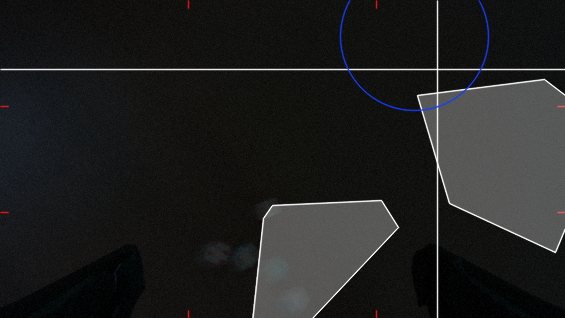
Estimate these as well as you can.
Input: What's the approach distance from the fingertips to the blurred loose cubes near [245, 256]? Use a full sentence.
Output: Depth-wise, along the approach, the blurred loose cubes near [245, 256] lies in front of the fingers by 28.5 cm.
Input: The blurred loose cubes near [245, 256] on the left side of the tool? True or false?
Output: true
